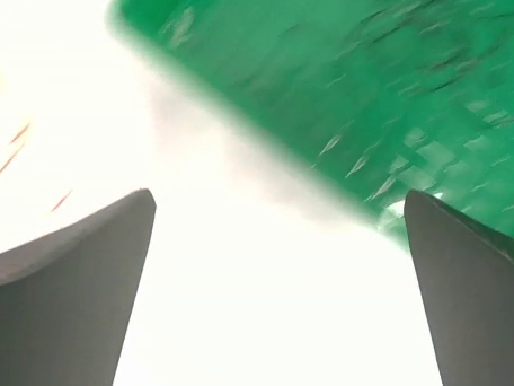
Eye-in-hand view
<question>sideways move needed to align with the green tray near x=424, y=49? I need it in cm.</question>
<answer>For the green tray near x=424, y=49: 11.7 centimeters right.</answer>
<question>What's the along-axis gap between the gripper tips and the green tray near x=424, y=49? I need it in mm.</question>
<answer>Something like 214 millimeters.</answer>
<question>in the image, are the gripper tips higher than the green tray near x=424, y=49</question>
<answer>No.</answer>
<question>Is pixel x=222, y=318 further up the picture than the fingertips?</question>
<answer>No.</answer>
